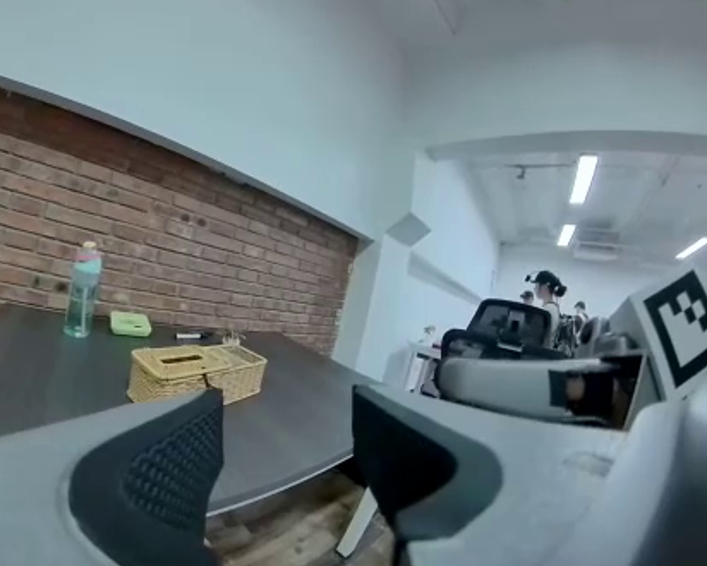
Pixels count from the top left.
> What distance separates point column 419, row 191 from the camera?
1.66m
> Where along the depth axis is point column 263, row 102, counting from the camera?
0.90m
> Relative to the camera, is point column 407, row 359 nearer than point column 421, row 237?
no
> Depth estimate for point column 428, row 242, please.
2.45m
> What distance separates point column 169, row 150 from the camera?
0.74m
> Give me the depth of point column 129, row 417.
0.05m
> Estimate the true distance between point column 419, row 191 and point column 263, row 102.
1.12m
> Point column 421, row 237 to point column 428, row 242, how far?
0.55m
